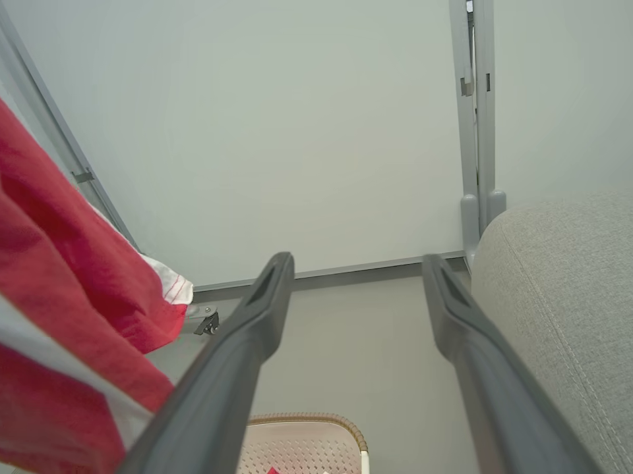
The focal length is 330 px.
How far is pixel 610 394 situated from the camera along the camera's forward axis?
0.208 m

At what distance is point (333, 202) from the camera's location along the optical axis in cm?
84.3

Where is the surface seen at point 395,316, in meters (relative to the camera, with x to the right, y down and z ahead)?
(0.202, 0.203, 0.806)

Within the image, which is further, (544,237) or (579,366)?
(544,237)

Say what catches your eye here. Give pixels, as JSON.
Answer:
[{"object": "red garment", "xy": [16, 276]}]

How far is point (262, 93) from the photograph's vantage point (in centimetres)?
74.5

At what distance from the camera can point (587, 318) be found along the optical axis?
0.850 feet

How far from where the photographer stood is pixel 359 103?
714mm

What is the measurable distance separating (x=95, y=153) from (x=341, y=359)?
0.837 metres

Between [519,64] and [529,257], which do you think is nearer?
[529,257]

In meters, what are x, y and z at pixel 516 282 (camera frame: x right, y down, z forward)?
(0.232, 0.053, 0.354)

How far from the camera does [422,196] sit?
788 millimetres

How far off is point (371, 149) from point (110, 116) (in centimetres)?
65.7

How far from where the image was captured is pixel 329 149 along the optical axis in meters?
0.778

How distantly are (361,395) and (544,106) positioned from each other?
2.350 feet

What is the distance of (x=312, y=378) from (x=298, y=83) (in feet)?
2.157

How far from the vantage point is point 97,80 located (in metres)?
0.797

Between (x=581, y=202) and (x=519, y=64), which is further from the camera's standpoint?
(x=519, y=64)
